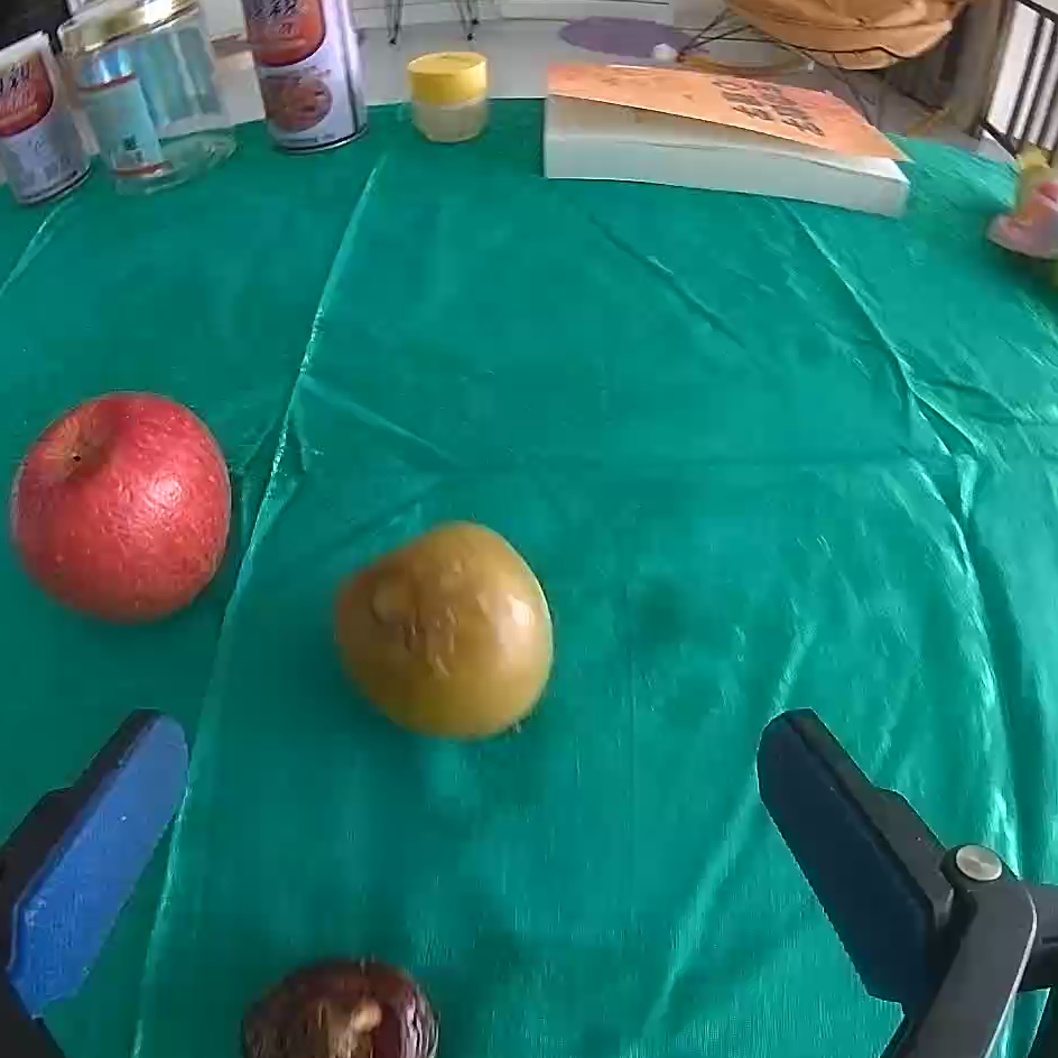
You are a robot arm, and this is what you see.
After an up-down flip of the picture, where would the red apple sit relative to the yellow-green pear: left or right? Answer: Left.
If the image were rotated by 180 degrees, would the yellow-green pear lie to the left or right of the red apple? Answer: Left.
